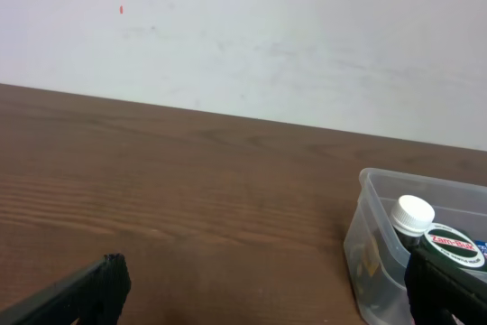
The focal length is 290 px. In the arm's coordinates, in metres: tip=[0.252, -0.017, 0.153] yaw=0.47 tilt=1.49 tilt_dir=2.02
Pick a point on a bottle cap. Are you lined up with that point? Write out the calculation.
Bottle cap: pixel (413, 211)
Going straight down, the gripper lands: below the picture
Offset right in the picture: about 0.134 m
Offset up in the picture: about 0.115 m
Picture right, in the arm's axes = (cos(yaw), sin(yaw)) = (cos(0.47), sin(0.47)) = (0.892, 0.453)
Picture up, in the arm's axes = (-sin(yaw), cos(yaw)) = (-0.453, 0.892)
Move = offset right * picture right + offset up * picture up = 0.134 * (0.892, 0.453) + 0.115 * (-0.453, 0.892) = (0.067, 0.163) m
New position = tip + move = (0.252, -0.017) + (0.067, 0.163) = (0.319, 0.146) m
Distance to move = sqrt(0.067^2 + 0.163^2) = 0.176 m
Lined up (within 0.02 m)? 0.176 >= 0.02, so no
